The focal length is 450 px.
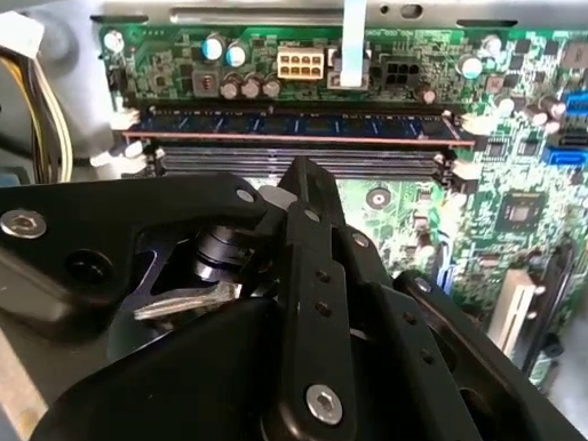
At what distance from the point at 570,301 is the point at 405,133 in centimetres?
16.3

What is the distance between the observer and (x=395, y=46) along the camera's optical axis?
0.19 meters

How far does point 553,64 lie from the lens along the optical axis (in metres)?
0.19

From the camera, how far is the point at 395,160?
20.7cm

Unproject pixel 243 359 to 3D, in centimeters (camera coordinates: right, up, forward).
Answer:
(-0.8, -2.2, 7.3)

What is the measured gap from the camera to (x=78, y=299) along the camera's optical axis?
64 mm

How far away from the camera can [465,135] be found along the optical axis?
0.577 ft

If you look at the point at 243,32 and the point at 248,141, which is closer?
the point at 243,32

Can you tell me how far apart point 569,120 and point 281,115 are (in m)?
0.13

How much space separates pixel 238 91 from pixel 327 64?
0.127ft

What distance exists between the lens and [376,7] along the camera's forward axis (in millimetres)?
187

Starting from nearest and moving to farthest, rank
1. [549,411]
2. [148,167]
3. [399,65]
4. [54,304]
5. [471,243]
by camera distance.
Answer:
[54,304]
[549,411]
[399,65]
[148,167]
[471,243]

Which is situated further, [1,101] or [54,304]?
[1,101]

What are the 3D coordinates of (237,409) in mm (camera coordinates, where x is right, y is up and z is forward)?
(-8, -27, 65)

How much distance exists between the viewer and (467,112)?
19.5cm

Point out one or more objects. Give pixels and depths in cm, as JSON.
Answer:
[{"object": "white end latch", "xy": [121, 120], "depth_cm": 18.7}]

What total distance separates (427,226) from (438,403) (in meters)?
0.17

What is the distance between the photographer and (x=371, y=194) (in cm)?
22.4
